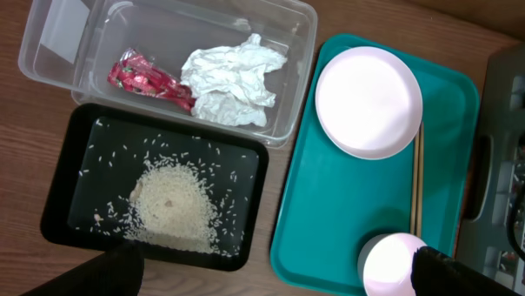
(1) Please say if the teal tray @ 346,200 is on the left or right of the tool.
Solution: right
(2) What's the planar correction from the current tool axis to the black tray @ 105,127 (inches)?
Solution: 9.9 in to the left, 2.7 in down
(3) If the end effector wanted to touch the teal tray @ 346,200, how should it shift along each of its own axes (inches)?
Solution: 4.4 in to the right, 7.7 in down, 12.4 in forward
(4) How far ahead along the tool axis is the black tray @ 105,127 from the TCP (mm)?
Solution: approximately 315 mm
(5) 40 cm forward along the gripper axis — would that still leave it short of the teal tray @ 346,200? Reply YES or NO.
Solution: NO
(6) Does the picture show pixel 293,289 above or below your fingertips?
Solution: below
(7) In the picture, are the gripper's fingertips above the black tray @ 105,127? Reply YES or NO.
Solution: NO
